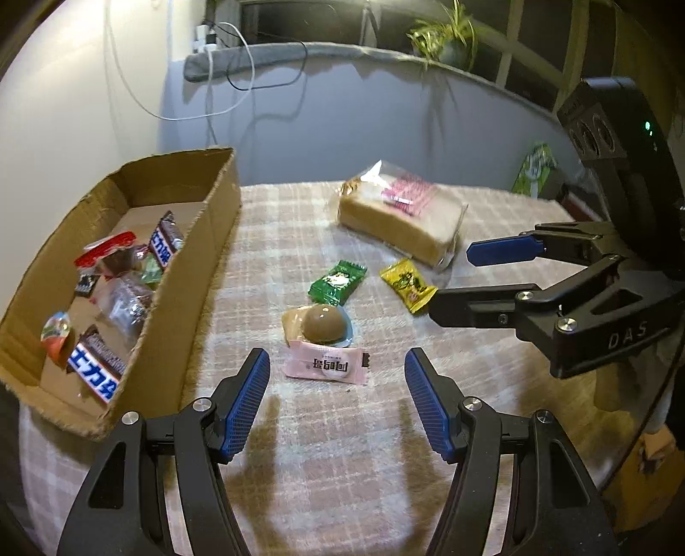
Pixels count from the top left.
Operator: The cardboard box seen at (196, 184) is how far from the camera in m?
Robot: About 0.243 m.
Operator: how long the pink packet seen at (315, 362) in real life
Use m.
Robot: About 0.048 m.
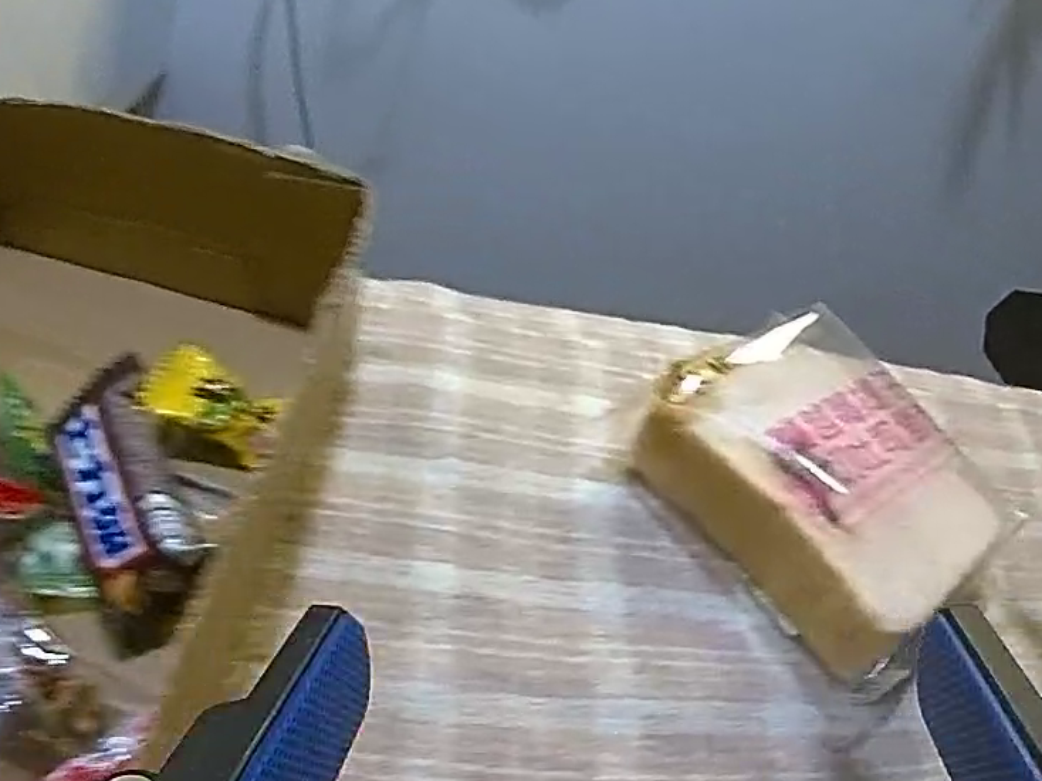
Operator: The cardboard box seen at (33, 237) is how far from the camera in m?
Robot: About 0.259 m.
